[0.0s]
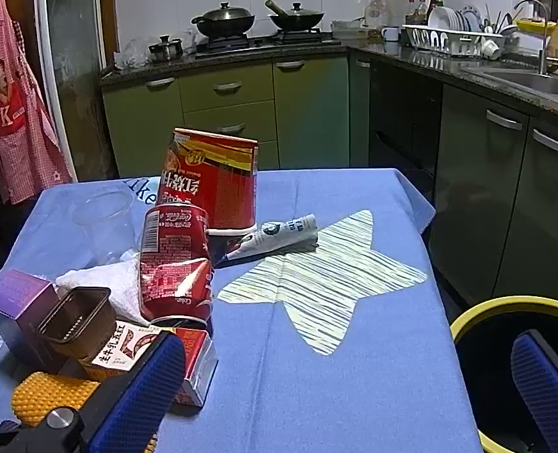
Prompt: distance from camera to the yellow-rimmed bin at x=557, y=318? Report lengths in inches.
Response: 14.8

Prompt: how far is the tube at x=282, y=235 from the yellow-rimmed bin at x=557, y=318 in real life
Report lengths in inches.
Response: 13.7

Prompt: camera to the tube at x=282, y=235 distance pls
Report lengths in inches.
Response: 17.7

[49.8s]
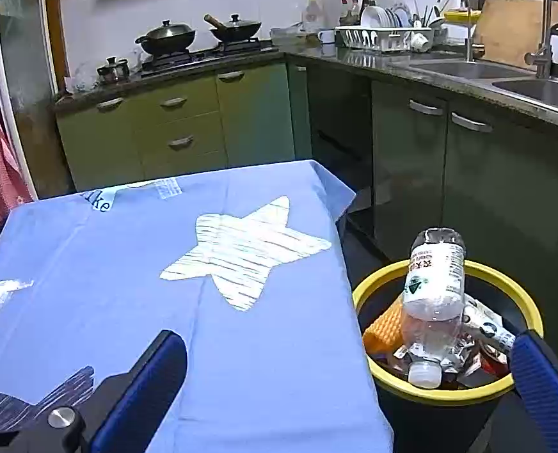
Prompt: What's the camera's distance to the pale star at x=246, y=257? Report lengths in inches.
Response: 19.4

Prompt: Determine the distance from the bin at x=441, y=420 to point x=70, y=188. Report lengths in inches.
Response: 82.0

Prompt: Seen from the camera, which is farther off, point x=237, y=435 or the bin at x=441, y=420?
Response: bin at x=441, y=420

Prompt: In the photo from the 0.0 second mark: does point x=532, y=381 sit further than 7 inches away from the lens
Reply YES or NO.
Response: NO

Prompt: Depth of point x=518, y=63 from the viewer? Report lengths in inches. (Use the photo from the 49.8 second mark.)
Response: 44.0

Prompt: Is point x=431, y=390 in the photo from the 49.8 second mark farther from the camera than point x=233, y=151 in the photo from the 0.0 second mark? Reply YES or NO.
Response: NO

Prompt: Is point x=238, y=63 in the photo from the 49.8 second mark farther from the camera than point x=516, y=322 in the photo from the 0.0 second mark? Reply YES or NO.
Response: YES

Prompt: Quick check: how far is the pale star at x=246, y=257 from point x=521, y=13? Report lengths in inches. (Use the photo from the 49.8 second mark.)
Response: 54.2

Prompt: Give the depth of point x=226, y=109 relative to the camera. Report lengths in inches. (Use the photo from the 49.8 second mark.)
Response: 79.9

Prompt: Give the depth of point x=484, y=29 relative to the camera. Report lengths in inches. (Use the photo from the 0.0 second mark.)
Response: 56.1

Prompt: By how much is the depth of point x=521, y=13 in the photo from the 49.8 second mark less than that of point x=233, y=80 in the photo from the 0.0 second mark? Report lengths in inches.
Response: 30.0

